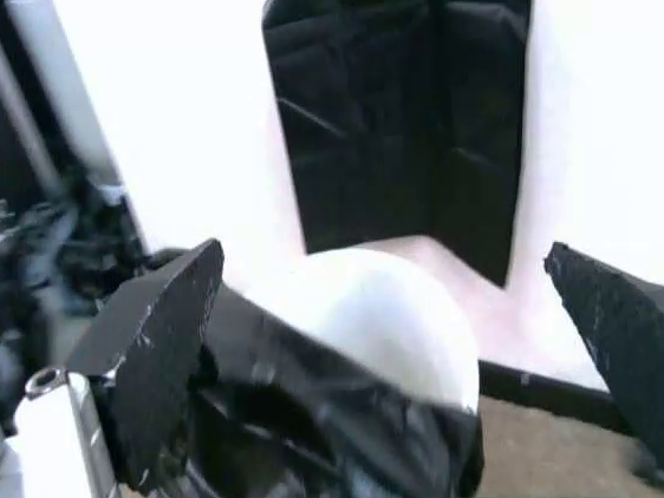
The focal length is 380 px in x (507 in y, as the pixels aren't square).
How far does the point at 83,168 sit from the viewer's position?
1.07 metres

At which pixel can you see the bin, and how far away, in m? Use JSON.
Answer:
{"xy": [382, 307], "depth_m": 0.443}

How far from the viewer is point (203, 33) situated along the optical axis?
0.55m

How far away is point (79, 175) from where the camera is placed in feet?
3.59

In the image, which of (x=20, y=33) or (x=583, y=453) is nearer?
(x=583, y=453)

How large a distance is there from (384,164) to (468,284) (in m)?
0.18

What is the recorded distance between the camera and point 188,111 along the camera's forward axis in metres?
0.62

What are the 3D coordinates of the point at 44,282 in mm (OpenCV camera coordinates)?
(-679, 59, 915)

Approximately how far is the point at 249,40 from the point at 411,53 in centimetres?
23.4

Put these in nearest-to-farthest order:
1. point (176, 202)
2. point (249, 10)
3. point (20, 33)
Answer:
point (249, 10), point (176, 202), point (20, 33)

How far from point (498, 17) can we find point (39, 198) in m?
1.17

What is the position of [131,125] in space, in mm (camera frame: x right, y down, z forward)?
(-356, -165, 685)

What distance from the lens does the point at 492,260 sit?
452 mm

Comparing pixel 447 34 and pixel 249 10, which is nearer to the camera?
pixel 447 34

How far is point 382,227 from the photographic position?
534 mm

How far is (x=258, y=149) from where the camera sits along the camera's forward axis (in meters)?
0.59

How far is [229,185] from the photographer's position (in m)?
0.65

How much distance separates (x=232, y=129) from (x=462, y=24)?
365 mm
